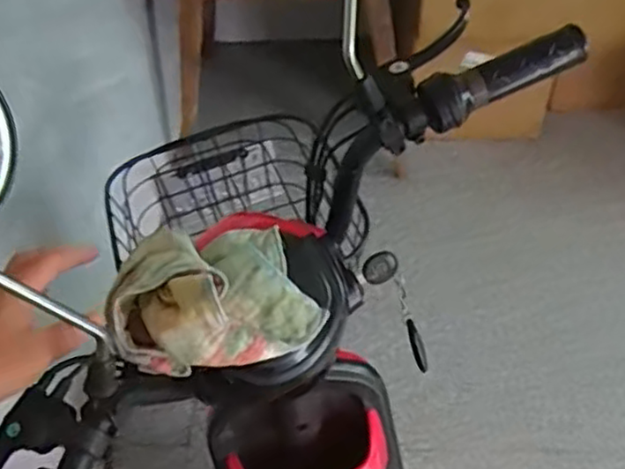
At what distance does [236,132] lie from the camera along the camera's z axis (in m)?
1.045

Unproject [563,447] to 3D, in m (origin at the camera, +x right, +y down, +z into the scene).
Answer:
(0.523, 0.444, 1.484)

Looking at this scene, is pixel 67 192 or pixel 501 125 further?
pixel 501 125

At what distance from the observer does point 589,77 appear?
2089 mm

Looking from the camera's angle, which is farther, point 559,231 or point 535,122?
point 535,122

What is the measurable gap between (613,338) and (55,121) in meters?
1.325

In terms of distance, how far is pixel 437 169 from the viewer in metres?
2.019

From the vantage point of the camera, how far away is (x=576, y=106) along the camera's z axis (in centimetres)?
214.7

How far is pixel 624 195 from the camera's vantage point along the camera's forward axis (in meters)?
2.010

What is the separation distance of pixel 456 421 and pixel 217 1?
121.5 centimetres

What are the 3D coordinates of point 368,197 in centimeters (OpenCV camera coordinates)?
(15.0, -9.8, 188.9)

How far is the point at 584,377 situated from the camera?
1602mm

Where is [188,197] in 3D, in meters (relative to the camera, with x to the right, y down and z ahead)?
(-0.192, -0.057, 1.090)

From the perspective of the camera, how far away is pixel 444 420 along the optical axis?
4.946ft

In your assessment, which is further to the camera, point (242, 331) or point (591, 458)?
point (591, 458)

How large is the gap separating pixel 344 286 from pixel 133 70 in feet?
3.462

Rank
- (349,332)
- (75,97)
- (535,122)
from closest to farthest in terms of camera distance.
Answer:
(75,97) < (349,332) < (535,122)

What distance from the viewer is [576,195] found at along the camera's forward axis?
200.8 cm

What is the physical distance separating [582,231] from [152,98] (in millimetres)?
1169

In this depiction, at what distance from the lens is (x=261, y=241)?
0.592 metres

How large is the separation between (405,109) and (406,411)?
1073 millimetres

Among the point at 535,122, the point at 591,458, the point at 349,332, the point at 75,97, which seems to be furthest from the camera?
the point at 535,122

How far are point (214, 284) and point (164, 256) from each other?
0.192ft
